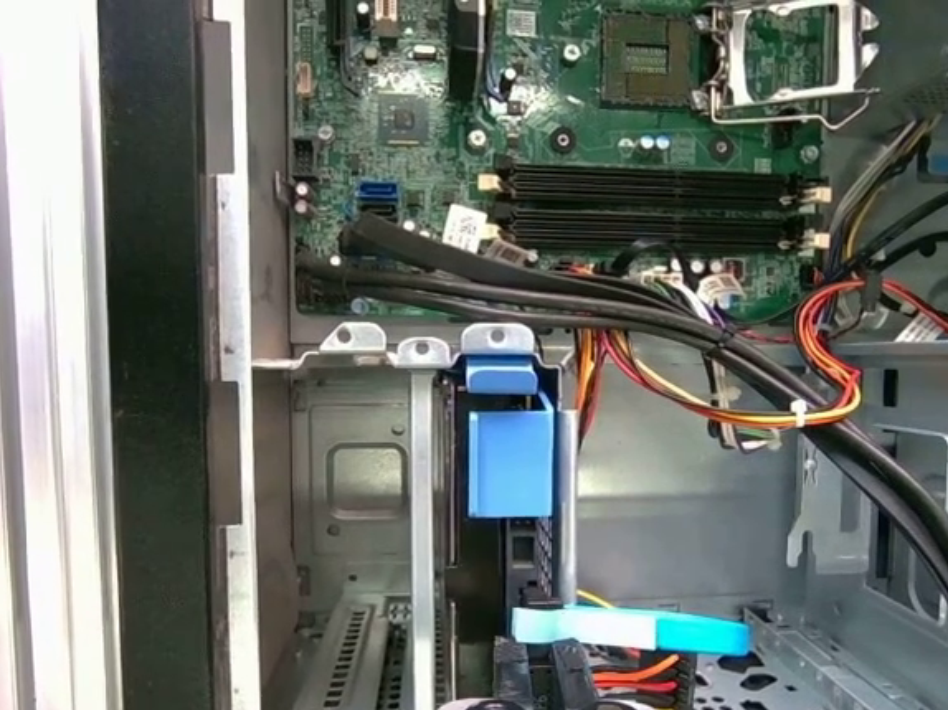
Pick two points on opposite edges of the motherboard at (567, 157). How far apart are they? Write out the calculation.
True span ≈ 24.1 cm
Edges: (291, 154), (818, 160)
Span in pixels = √((818 − 291)² + (160 − 154)²) = 527 px
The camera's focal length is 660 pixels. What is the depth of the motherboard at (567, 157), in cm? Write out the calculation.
Depth = focal length × true span ÷ span in pixels = 660 × 24.1 ÷ 527 = 30.2 cm
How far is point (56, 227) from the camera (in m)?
0.293
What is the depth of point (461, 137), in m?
0.292
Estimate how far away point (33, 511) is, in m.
0.299
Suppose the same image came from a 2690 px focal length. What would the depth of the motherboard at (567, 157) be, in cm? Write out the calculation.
Depth = focal length × true span ÷ span in pixels = 2690 × 24.1 ÷ 527 = 123.0 cm
